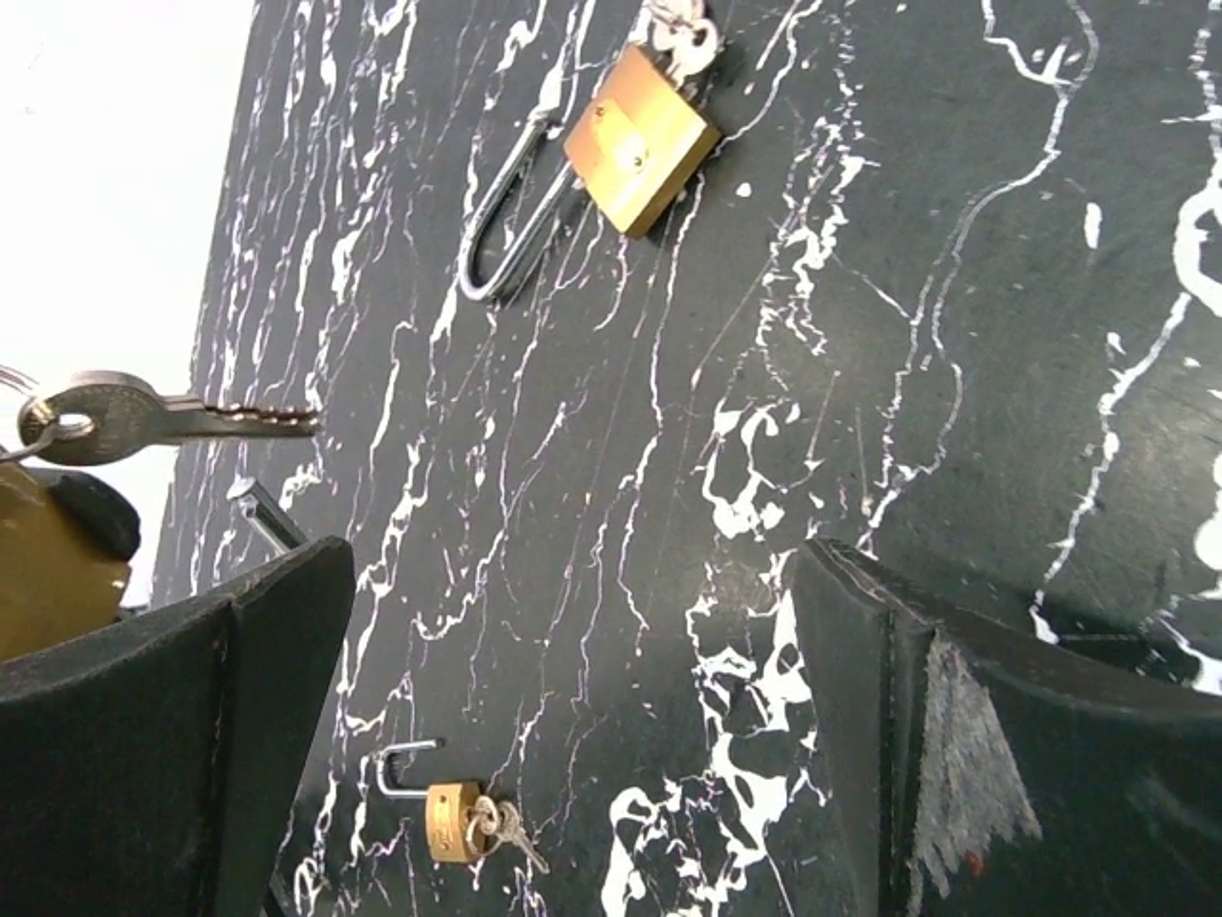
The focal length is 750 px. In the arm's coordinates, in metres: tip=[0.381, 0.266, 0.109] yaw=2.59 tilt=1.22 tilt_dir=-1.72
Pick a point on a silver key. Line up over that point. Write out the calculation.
Silver key: pixel (111, 415)
Where the gripper would land: (811, 561)
Gap right in the picture ≈ -0.013 m
Gap up in the picture ≈ 0.017 m
Picture right, in the arm's axes = (cos(yaw), sin(yaw)) = (cos(2.59), sin(2.59)) = (-0.852, 0.524)
Picture up, in the arm's axes = (-sin(yaw), cos(yaw)) = (-0.524, -0.852)
Move = gap right × picture right + gap up × picture up = -0.013 × (-0.852, 0.524) + 0.017 × (-0.524, -0.852) = (0.002, -0.021) m
New position = tip + move = (0.381, 0.266) + (0.002, -0.021) = (0.383, 0.245) m
Distance to move = √(0.002² + (-0.021)²) = 0.021 m
Lined up already (within 0.02 m)? 0.021 ≥ 0.02, so no
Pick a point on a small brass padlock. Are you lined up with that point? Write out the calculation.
Small brass padlock: pixel (451, 801)
Where the gripper would land: (811, 561)
Gap right in the picture ≈ -0.163 m
Gap up in the picture ≈ -0.093 m
Picture right, in the arm's axes = (cos(yaw), sin(yaw)) = (cos(2.59), sin(2.59)) = (-0.852, 0.524)
Picture up, in the arm's axes = (-sin(yaw), cos(yaw)) = (-0.524, -0.852)
Move = gap right × picture right + gap up × picture up = -0.163 × (-0.852, 0.524) + (-0.093) × (-0.524, -0.852) = (0.188, -0.006) m
New position = tip + move = (0.381, 0.266) + (0.188, -0.006) = (0.569, 0.260) m
Distance to move = √(0.188² + (-0.006)²) = 0.188 m
Lined up (within 0.02 m)? 0.188 ≥ 0.02, so no
